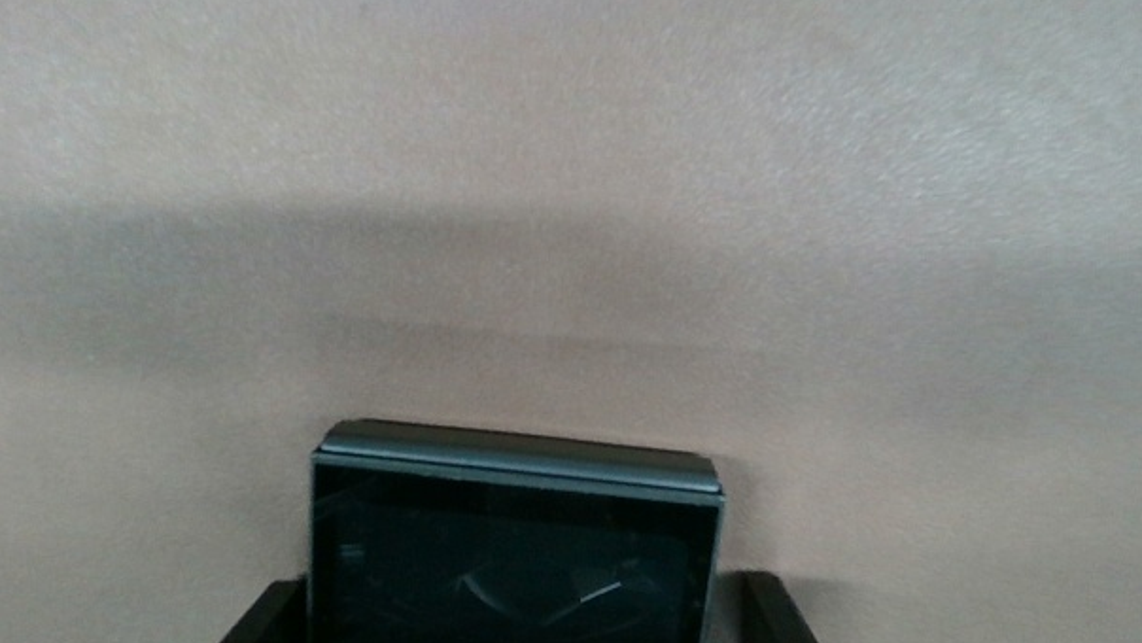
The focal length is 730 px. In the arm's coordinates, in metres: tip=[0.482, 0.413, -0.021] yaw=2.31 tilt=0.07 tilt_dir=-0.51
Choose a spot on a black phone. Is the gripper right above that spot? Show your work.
Black phone: pixel (509, 613)
Spot straight below the gripper: (527, 590)
Offset right in the picture ~ 0.001 m
Offset up in the picture ~ 0.013 m (measured parallel to the ground, though from here the point appears below the landing spot)
Picture right, in the arm's axes = (cos(yaw), sin(yaw)) = (cos(2.31), sin(2.31)) = (-0.674, 0.739)
Picture up, in the arm's axes = (-sin(yaw), cos(yaw)) = (-0.739, -0.674)
Move = offset right * picture right + offset up * picture up = 0.001 * (-0.674, 0.739) + 0.013 * (-0.739, -0.674) = (-0.010, -0.008) m
Goal = tip + move = (0.482, 0.413) + (-0.010, -0.008) = (0.472, 0.405) m
Distance to move = sqrt((-0.010)**2 + (-0.008)**2) = 0.013 m
Lined up (within 0.02 m)? 0.013 < 0.02, so yes
